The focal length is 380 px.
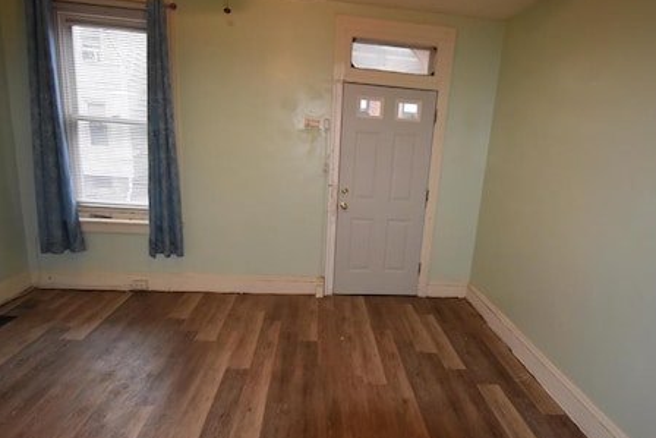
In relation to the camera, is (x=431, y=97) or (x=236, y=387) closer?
(x=236, y=387)

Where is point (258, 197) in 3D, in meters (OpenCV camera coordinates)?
(-0.58, -0.18, 3.43)

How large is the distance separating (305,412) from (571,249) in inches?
71.0

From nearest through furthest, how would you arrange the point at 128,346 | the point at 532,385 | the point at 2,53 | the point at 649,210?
the point at 649,210, the point at 532,385, the point at 128,346, the point at 2,53

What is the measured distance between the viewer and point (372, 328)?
9.66ft

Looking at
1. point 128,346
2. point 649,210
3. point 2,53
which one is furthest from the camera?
point 2,53

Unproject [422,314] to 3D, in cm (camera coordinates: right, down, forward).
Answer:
(85, 85, 321)

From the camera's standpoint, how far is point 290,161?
3.37 metres

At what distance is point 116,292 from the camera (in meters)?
3.52

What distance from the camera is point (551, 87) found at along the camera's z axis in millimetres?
2428

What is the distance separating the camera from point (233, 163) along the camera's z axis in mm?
3365

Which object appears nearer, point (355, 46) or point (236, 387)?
point (236, 387)

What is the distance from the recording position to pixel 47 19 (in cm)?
302

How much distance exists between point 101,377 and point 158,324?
0.65 metres

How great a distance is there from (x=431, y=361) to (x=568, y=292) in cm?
100

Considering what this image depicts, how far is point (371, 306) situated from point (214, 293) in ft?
4.70

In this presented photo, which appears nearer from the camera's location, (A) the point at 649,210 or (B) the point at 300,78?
(A) the point at 649,210

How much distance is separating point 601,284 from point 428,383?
1153 millimetres

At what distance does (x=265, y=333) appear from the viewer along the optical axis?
2.87 meters

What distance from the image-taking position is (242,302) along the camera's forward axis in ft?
11.1

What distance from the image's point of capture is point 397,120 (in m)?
3.27

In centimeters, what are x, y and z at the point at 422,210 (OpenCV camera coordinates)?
(90, -8, 343)

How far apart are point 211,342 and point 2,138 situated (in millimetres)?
2260
